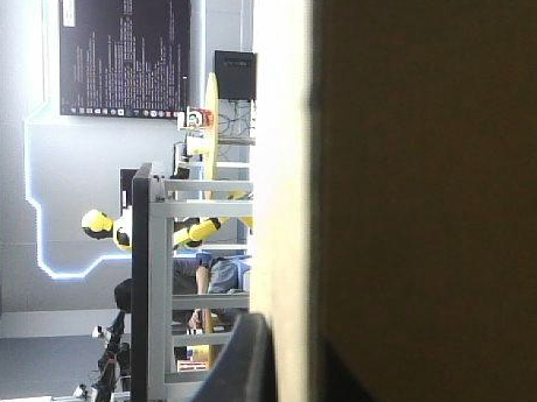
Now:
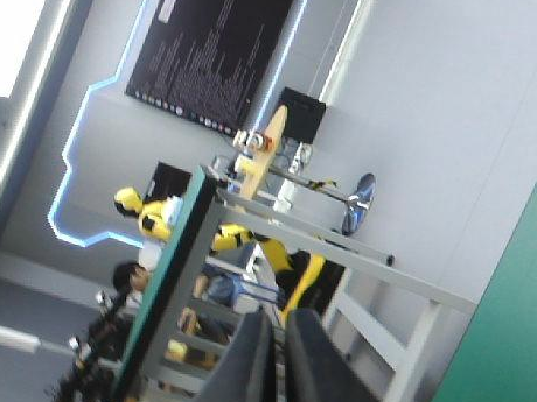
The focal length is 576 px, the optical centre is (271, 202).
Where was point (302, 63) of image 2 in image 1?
[224, 19]
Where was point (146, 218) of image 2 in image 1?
[119, 233]
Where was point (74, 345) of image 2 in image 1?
[79, 393]
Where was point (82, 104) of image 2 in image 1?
[24, 139]
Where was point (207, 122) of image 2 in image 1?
[153, 114]
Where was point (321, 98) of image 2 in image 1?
[254, 49]
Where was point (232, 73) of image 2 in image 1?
[159, 56]
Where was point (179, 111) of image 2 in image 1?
[121, 112]
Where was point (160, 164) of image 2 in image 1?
[123, 172]
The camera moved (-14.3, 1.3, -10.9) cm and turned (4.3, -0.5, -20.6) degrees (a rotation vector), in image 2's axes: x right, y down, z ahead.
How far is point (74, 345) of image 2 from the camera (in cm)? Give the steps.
In image 1: (79, 393)
Lens distortion: small
Corrected for the turn = (79, 393) rotated by (-4.3, 0.5, 20.6) degrees = (16, 359)
Disparity in x = 16 − 74 = -58 px
Pixels from centre = 16 − 271 = -255 px
Depth = (focal length × move right − pixels from centre × move ahead) / disparity = (576 × (-14.3) − (-255) × (-10.9)) / (-58) = (-8236.8 − 2779.5) / (-58) = -11016.3 / (-58) = 189.9 cm
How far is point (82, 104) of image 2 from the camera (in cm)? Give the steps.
In image 1: (24, 139)
Lens distortion: small
Corrected for the turn = (24, 139) rotated by (-4.3, 0.5, 20.6) degrees = (62, 101)
Disparity in x = 62 − 82 = -20 px
Pixels from centre = 62 − 271 = -209 px
Depth = (focal length × move right − pixels from centre × move ahead) / disparity = (576 × (-14.3) − (-209) × (-10.9)) / (-20) = (-8236.8 − 2278.1) / (-20) = -10514.9 / (-20) = 525.7 cm
